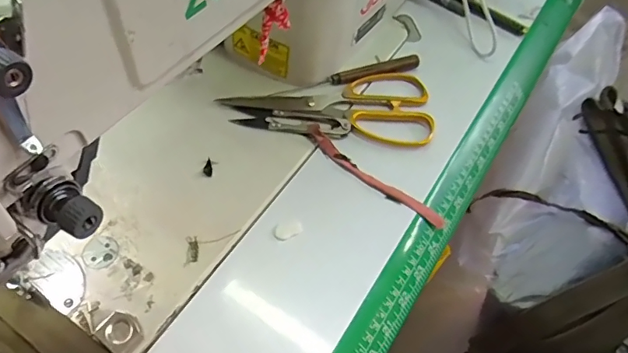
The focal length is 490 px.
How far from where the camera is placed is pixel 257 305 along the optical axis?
33.1 centimetres

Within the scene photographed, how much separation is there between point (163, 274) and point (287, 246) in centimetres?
9.1

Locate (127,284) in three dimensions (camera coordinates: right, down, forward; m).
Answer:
(-0.129, 0.075, 0.330)

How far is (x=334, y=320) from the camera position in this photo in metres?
0.331

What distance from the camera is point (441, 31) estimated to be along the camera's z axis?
0.496 metres

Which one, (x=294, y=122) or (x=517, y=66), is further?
(x=517, y=66)

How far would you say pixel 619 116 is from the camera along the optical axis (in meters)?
0.817

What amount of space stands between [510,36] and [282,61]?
9.58 inches

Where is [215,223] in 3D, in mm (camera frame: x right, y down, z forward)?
(-75, 35, 362)

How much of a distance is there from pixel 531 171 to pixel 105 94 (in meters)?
0.665

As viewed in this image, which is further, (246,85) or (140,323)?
(246,85)

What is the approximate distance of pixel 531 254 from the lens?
667mm

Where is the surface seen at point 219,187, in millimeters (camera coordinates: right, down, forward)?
(-75, 9, 381)

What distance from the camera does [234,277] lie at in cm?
34.0

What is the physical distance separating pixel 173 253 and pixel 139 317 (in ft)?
0.164

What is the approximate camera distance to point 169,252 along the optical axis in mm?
346

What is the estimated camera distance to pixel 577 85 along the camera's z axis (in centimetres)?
75.5

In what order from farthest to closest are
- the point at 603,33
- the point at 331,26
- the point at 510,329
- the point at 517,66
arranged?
the point at 603,33, the point at 510,329, the point at 517,66, the point at 331,26

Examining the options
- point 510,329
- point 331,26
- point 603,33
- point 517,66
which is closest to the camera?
point 331,26

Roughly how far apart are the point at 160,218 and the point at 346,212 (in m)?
0.141

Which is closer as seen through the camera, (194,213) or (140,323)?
(140,323)

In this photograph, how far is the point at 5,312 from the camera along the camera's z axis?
30.1 cm

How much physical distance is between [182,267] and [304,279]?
3.44 inches
